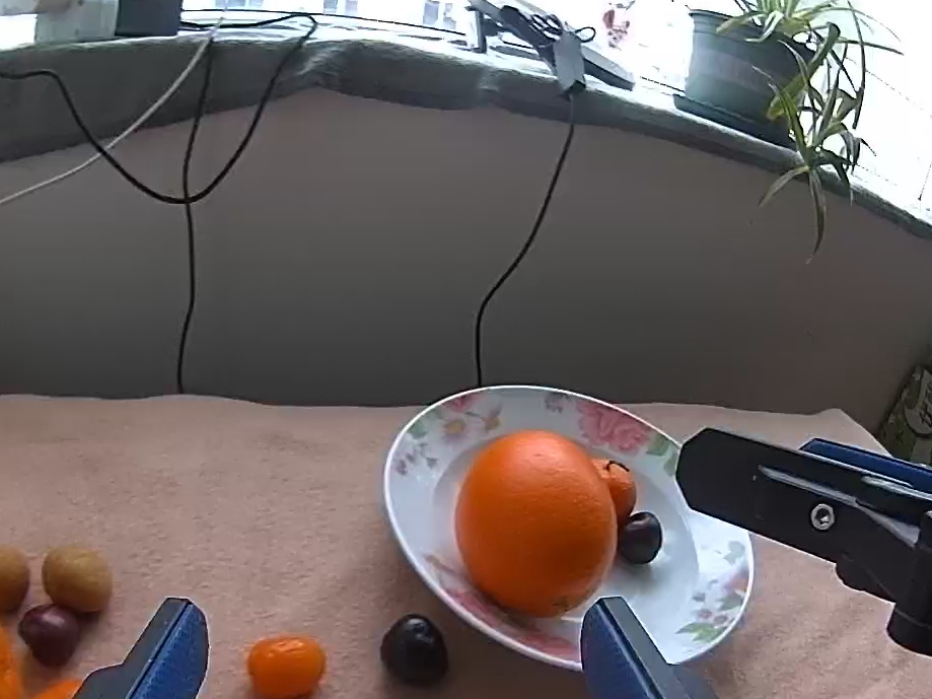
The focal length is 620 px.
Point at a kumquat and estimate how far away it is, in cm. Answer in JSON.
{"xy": [286, 667], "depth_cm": 20.3}
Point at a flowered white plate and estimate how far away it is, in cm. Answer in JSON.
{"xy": [712, 580], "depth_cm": 25.2}
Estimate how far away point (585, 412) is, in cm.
33.3
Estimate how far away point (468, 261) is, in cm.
46.4
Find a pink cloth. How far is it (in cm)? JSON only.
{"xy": [205, 499], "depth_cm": 28.0}
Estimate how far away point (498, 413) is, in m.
0.326
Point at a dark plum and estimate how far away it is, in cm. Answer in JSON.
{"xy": [641, 537], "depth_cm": 27.2}
